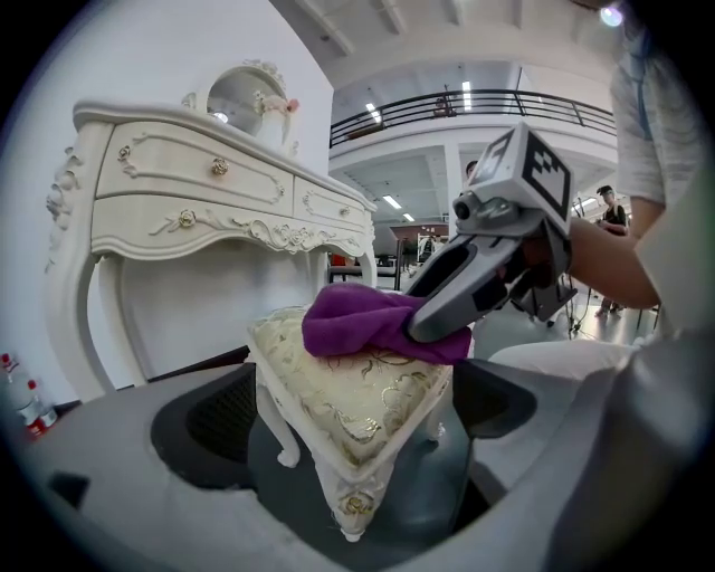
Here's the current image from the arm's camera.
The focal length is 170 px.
the surface at (341, 130) or the surface at (497, 261) nearer camera:
The surface at (497, 261)
the cloth at (358, 318) or the surface at (413, 217) nearer camera:
The cloth at (358, 318)
the surface at (344, 236) or the surface at (306, 207) nearer camera:
The surface at (306, 207)
the surface at (388, 248) or the surface at (324, 343) nearer camera:
The surface at (324, 343)
direct distance the surface at (497, 261)–the cloth at (358, 318):
11.7 cm
estimated 3D distance, the surface at (306, 207) to the surface at (324, 343):
42.8 cm
the surface at (341, 130) / the surface at (388, 248) distance:
365.7 cm
